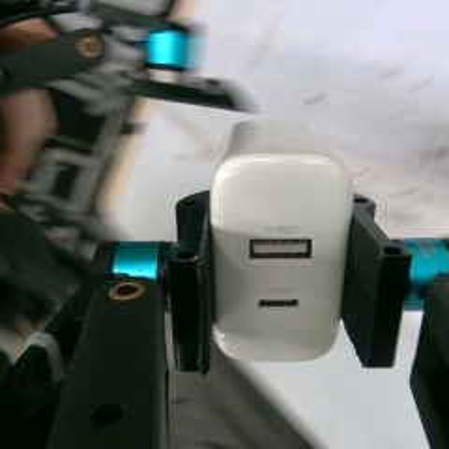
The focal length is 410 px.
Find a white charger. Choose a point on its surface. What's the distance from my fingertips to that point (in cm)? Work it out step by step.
Where the fingertips would meet: at (263, 247), depth ~ 11.2 cm
White charger: at (283, 186), depth ~ 8.9 cm
Ahead = object depth - fingertip depth = 8.9 - 11.2 = -2.3 cm
Right of the fingertips ~ 0.3 cm
Down from the fingertips ~ -1.5 cm
Straight-line distance = sqrt(ahead**2 + right**2 + down**2) = sqrt((-2.3)**2 + 0.3**2 + (-1.5)**2) = 2.8 cm
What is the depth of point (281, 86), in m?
0.42
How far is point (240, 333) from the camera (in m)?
0.10
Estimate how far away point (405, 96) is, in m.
0.33
